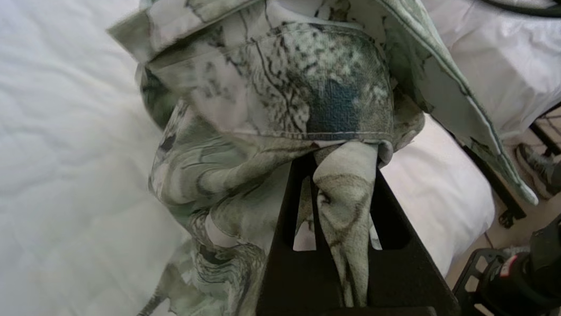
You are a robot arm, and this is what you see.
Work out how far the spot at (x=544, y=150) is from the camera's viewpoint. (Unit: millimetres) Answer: 1713 millimetres.
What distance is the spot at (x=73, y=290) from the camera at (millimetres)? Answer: 340 millimetres.
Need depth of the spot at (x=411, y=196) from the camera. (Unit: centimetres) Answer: 53.4 centimetres.
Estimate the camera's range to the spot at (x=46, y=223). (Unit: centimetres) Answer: 35.7 centimetres.
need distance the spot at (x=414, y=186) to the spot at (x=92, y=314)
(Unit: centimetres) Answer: 46.0 centimetres.
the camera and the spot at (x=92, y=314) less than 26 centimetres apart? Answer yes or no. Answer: No.
